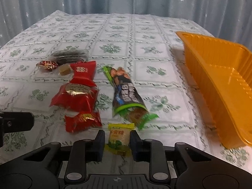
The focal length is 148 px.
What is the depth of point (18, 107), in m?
0.208
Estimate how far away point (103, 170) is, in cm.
14.3
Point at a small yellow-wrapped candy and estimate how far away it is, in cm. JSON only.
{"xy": [119, 137], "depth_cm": 13.9}
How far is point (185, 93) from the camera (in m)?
0.227
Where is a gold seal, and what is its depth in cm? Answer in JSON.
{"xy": [76, 96], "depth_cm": 19.0}
